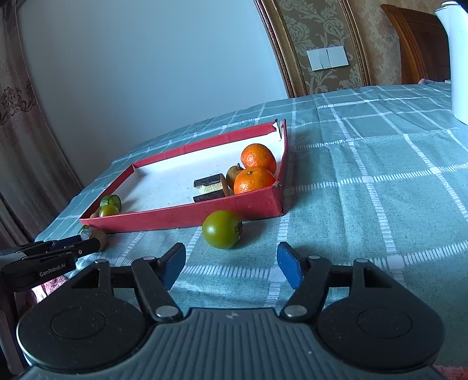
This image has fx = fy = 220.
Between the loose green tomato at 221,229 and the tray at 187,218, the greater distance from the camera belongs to the tray.
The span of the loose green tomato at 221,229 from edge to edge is 1.3in.
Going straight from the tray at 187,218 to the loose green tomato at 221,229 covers 2.4in.
